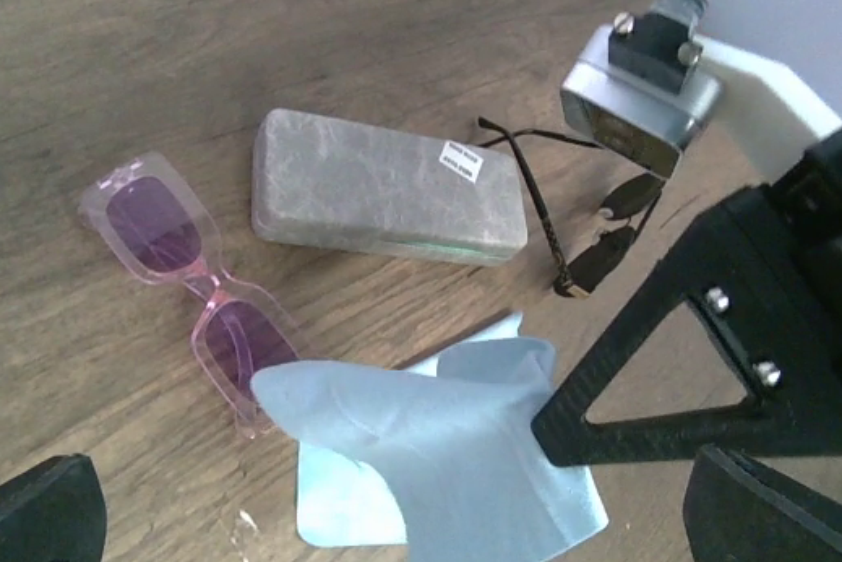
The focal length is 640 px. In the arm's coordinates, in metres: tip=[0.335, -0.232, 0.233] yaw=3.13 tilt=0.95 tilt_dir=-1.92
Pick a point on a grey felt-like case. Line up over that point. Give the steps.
Grey felt-like case: pixel (339, 184)
Going straight down, the gripper lands at: (184, 538)
Gap right in the picture ~ 0.053 m
Gap up in the picture ~ 0.173 m
Picture right, in the arm's axes = (cos(yaw), sin(yaw)) = (cos(3.13), sin(3.13)) = (-1.000, 0.012)
Picture up, in the arm's axes = (-sin(yaw), cos(yaw)) = (-0.012, -1.000)
Move = gap right * picture right + gap up * picture up = 0.053 * (-1.000, 0.012) + 0.173 * (-0.012, -1.000) = (-0.055, -0.172) m
Target = tip + move = (0.335, -0.232) + (-0.055, -0.172) = (0.280, -0.404) m
Length of the move = sqrt((-0.055)**2 + (-0.172)**2) = 0.181 m
Lined up to begin with (within 0.02 m)? 0.181 >= 0.02, so no
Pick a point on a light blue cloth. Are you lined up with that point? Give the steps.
Light blue cloth: pixel (487, 509)
Going straight down, the gripper lands at: (184, 538)
Gap right in the picture ~ 0.071 m
Gap up in the picture ~ 0.005 m
Picture right, in the arm's axes = (cos(yaw), sin(yaw)) = (cos(3.13), sin(3.13)) = (-1.000, 0.012)
Picture up, in the arm's axes = (-sin(yaw), cos(yaw)) = (-0.012, -1.000)
Move = gap right * picture right + gap up * picture up = 0.071 * (-1.000, 0.012) + 0.005 * (-0.012, -1.000) = (-0.071, -0.004) m
Target = tip + move = (0.335, -0.232) + (-0.071, -0.004) = (0.264, -0.236) m
Length of the move = sqrt((-0.071)**2 + (-0.004)**2) = 0.071 m
Lined up (within 0.02 m)? 0.071 >= 0.02, so no
